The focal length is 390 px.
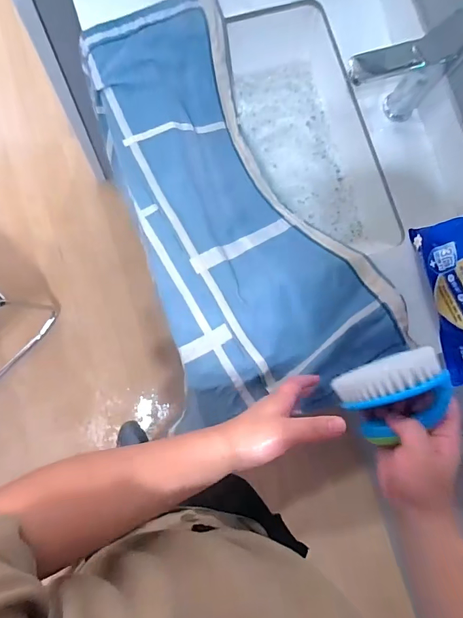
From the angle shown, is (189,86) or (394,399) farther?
(189,86)

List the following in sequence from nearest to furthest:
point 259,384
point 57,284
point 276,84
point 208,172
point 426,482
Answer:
point 426,482, point 259,384, point 208,172, point 276,84, point 57,284

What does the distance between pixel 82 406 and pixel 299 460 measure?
74.8 cm

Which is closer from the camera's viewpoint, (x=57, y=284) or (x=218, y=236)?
(x=218, y=236)

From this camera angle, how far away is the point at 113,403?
53.14 inches

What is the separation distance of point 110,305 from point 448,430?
46.85 inches

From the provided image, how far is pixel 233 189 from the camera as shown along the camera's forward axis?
68.0cm

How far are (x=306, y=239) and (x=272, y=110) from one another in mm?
252

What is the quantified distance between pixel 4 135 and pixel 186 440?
1460 mm

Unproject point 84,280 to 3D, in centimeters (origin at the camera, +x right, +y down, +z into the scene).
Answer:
(-51.3, -9.7, 135.5)

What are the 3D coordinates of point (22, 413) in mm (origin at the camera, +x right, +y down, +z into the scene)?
(-715, 358, 1300)

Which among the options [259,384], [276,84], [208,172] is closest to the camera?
[259,384]

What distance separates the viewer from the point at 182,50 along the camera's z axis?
0.643 meters

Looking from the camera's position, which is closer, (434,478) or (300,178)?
(434,478)

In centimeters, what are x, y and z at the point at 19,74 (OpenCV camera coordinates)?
(-74.7, -82.4, 138.5)

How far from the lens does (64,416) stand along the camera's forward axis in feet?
4.304

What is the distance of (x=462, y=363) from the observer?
1.977ft

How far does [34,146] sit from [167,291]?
1133 millimetres

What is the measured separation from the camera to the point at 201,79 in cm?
67.0

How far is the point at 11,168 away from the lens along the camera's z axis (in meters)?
1.377

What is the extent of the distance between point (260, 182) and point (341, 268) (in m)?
0.218

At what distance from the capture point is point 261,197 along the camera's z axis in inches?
27.64

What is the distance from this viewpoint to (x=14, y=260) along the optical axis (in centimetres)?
133.3
